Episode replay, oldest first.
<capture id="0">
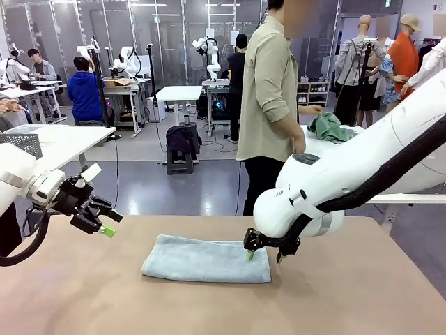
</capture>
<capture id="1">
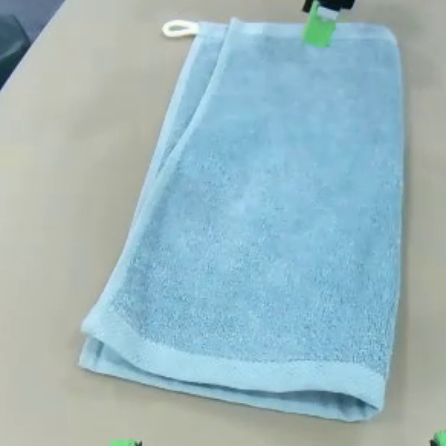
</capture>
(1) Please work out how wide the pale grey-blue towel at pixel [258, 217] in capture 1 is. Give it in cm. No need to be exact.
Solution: 17 cm
